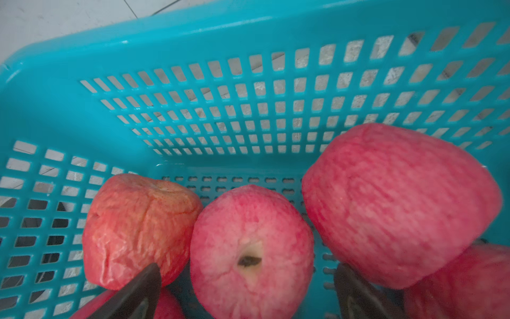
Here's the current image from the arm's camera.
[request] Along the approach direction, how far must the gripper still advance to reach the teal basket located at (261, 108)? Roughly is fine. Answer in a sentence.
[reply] The teal basket located at (261, 108) lies ahead of the gripper tips, along the gripper axis, by 6 cm.
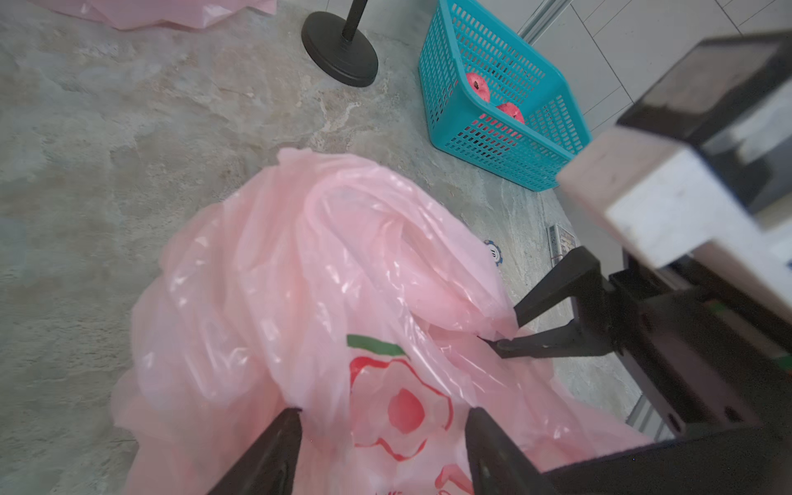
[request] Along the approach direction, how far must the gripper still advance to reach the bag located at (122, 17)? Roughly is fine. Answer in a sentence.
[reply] The bag located at (122, 17) lies ahead of the gripper tips, along the gripper axis, by 25 cm.
